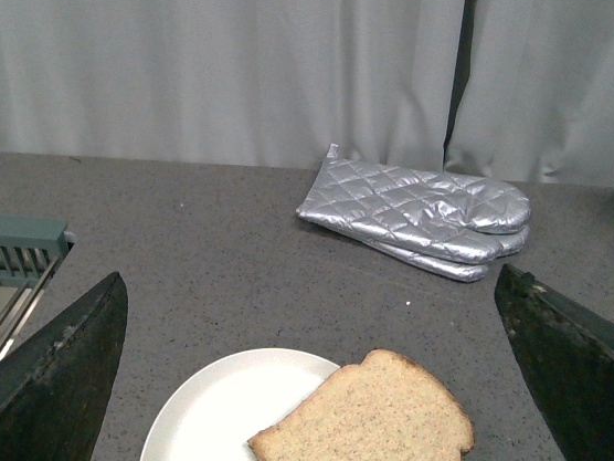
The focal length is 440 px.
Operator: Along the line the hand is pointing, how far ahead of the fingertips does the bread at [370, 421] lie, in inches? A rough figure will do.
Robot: 4 in
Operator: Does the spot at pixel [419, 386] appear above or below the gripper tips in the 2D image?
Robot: Below
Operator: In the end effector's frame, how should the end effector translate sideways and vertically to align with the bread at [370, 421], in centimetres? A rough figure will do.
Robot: Right by 6 cm; down by 22 cm
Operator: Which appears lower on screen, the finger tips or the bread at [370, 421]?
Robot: The bread at [370, 421]
